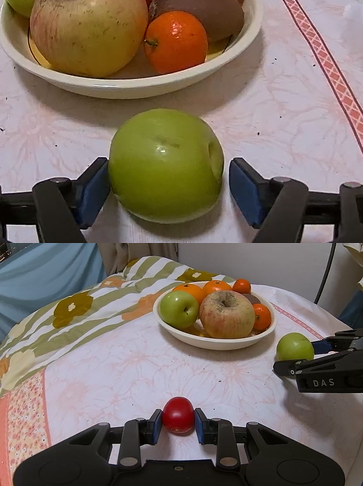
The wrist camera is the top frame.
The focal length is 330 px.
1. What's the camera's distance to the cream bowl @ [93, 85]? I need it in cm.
Roughly 16.5 centimetres from the viewpoint.
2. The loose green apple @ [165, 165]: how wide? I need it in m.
Around 0.045 metres, I'd say.
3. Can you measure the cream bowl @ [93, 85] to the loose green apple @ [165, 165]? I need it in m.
They're about 0.071 metres apart.
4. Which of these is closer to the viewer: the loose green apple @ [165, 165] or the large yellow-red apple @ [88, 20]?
The loose green apple is closest.
